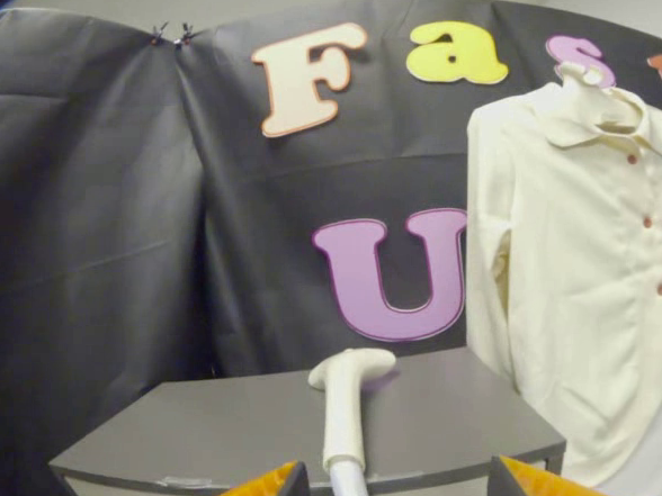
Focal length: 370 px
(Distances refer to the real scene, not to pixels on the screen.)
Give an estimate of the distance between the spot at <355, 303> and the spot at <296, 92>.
21.5 inches
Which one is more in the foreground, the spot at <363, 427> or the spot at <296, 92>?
The spot at <363, 427>
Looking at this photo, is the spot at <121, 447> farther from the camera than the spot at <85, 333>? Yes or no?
No
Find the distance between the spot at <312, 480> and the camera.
9.2 inches
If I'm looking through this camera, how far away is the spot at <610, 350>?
12.8 inches
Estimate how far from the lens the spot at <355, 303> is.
30.4 inches
